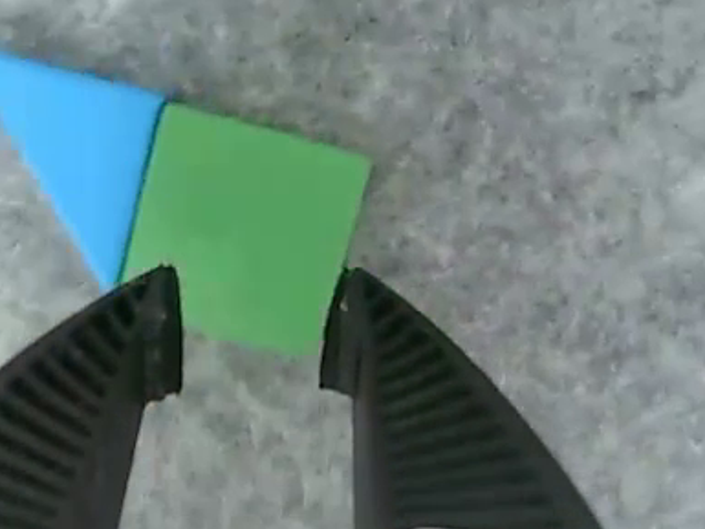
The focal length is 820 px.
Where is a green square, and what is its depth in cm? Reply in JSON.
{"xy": [249, 205], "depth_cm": 13.7}
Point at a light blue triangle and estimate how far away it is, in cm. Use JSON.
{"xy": [81, 129], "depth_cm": 13.6}
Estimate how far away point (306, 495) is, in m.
0.153
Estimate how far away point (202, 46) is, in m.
0.143
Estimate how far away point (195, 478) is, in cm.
15.3
